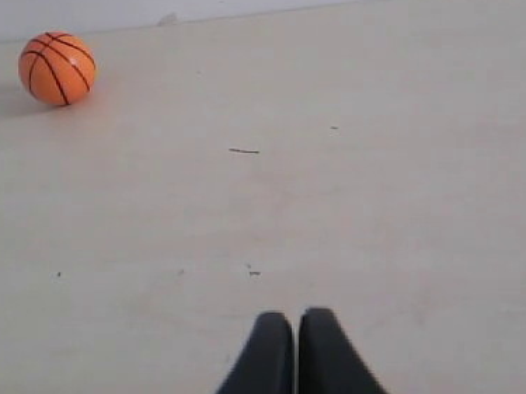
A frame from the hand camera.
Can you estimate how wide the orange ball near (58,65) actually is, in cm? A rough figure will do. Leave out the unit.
6
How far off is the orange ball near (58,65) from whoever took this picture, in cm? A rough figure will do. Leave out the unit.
54
